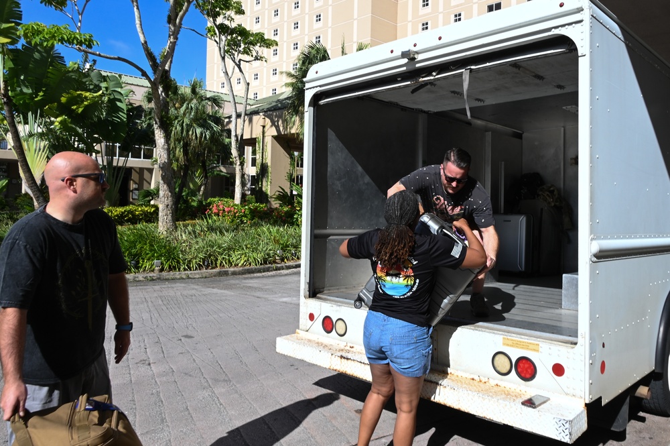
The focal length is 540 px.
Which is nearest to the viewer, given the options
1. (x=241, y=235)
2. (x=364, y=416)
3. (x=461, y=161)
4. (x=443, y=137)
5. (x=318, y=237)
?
(x=364, y=416)

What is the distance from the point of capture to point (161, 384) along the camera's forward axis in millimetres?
5117

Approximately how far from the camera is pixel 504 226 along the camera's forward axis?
7031mm

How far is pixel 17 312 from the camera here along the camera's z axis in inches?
85.8

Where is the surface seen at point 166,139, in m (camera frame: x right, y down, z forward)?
(-4.45, -2.21, 14.20)

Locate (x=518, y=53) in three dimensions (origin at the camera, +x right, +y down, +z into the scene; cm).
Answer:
(116, -107, 342)

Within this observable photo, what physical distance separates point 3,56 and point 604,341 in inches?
534

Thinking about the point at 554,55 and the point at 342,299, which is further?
the point at 342,299

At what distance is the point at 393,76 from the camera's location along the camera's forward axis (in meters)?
4.05

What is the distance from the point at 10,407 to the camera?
214 centimetres

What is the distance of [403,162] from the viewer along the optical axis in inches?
232

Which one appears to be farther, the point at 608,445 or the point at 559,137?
the point at 559,137

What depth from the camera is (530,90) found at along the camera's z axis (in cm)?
526

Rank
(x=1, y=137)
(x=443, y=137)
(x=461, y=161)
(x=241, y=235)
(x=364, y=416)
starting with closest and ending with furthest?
(x=364, y=416) → (x=461, y=161) → (x=443, y=137) → (x=241, y=235) → (x=1, y=137)

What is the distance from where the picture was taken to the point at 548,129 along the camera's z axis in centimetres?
754

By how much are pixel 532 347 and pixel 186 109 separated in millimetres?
24590

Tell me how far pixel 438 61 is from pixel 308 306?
222 centimetres

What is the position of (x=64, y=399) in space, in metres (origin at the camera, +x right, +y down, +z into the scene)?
(-1.19, 0.78, 2.37)

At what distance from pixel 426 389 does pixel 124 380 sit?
10.4 ft

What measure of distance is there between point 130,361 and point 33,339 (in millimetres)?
3770

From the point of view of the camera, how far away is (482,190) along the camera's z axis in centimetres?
433

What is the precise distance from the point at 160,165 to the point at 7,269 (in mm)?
12425

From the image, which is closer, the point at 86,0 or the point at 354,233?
the point at 354,233
